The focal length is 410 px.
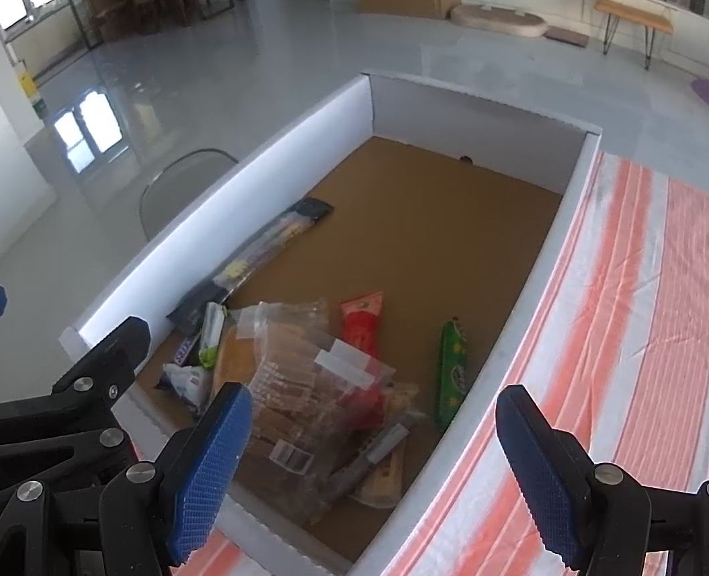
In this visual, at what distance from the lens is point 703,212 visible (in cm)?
39.9

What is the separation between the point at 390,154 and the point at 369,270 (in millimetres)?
200

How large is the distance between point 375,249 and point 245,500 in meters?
0.281

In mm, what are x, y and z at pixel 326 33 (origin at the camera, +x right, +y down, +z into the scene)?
(-192, -1612, 2286)

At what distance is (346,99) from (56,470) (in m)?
0.497

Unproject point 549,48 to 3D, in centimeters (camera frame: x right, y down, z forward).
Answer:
(109.0, -134.8, 187.1)

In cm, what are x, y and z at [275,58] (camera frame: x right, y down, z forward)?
(-47.7, -134.3, 215.0)

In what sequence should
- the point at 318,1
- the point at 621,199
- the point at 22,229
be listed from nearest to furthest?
the point at 621,199, the point at 22,229, the point at 318,1

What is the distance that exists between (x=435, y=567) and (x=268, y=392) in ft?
0.586

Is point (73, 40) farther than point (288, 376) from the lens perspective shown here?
Yes

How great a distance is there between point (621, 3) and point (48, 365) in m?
3.299

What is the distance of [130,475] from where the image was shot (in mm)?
74

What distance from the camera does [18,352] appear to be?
1.126 meters

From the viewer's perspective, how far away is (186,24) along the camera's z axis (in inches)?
121.45

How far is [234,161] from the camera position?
811mm

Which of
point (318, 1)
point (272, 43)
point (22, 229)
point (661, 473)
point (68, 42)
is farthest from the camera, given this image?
point (68, 42)

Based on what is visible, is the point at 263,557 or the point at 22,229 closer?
the point at 263,557

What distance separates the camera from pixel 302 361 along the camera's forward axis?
29.6 cm

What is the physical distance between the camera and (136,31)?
10.845ft

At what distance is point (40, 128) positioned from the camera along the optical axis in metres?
2.187

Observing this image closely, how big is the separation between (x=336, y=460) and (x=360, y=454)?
0.061 feet

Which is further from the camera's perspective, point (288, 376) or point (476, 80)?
point (476, 80)

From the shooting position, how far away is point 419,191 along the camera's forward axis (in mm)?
488
